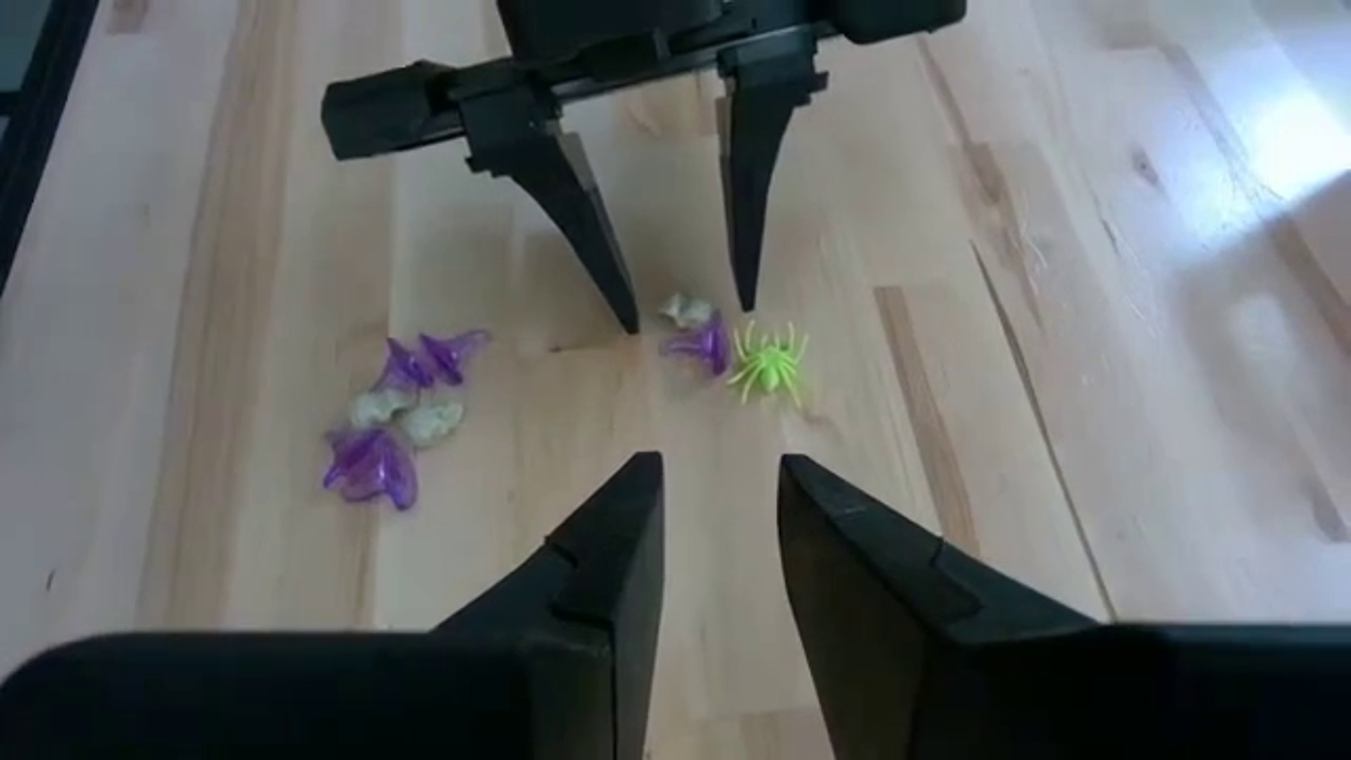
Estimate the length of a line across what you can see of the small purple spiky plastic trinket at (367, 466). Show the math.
Physical span ≈ 2.6 cm
Edges: (331, 463), (413, 471)
Apparent span = √((413 - 331)² + (471 - 463)²) = 82 px
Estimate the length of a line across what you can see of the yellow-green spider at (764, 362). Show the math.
Physical span ≈ 2.0 cm
Edges: (737, 360), (796, 365)
Apparent span = √((796 - 737)² + (365 - 360)²) = 59 px
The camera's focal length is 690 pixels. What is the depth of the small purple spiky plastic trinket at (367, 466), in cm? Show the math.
Depth = focal length × physical span / apparent span = 690 × 2.6 / 82 = 21.9 cm
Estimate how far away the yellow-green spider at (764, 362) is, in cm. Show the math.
Depth = focal length × physical span / apparent span = 690 × 2.0 / 59 = 23.4 cm
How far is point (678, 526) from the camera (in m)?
0.216
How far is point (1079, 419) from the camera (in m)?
0.233
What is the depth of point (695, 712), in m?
0.194
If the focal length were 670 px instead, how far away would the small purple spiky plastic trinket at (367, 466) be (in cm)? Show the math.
Depth = focal length × physical span / apparent span = 670 × 2.6 / 82 = 21.2 cm
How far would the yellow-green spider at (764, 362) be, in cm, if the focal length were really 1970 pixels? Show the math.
Depth = focal length × physical span / apparent span = 1970 × 2.0 / 59 = 66.8 cm
